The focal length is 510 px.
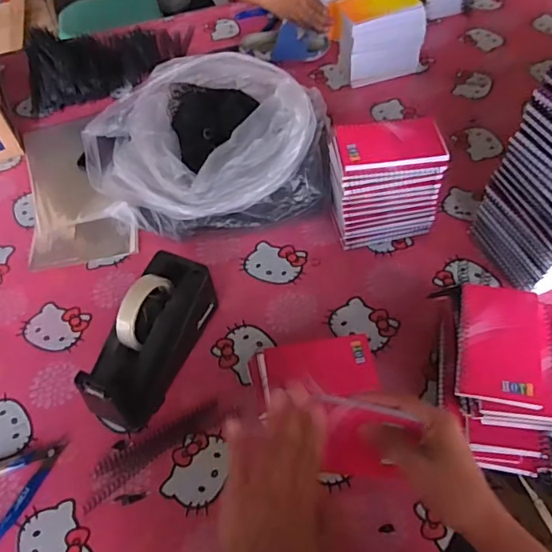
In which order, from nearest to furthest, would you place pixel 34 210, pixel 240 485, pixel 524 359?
pixel 240 485
pixel 524 359
pixel 34 210

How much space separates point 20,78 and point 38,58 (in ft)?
1.03

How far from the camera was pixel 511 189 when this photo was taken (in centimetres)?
63.8

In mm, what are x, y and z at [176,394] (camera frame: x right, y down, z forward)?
(-126, 149, 648)

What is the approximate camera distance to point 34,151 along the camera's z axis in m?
0.94

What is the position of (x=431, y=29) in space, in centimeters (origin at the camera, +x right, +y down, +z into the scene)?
(33.6, -53.3, 110.9)

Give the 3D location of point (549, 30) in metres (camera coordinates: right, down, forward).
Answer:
(0.572, -0.515, 1.075)

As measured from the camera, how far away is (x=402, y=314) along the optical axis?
69.8 cm

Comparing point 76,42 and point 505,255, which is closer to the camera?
point 505,255

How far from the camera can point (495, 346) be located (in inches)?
21.49

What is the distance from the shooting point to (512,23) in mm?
1093

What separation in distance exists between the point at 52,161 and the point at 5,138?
0.08m

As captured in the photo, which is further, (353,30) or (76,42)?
(76,42)

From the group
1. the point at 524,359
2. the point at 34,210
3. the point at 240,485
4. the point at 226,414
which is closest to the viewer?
the point at 240,485

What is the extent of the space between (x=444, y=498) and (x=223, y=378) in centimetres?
31.5

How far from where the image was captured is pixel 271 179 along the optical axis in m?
0.68

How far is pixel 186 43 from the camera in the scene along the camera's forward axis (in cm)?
111.1

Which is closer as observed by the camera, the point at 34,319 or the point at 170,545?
the point at 170,545

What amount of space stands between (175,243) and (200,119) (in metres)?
0.19

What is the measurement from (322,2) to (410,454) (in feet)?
3.07

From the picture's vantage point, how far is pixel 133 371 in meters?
0.59

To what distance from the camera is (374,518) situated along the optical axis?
0.56 metres

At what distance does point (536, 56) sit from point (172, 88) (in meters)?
0.72
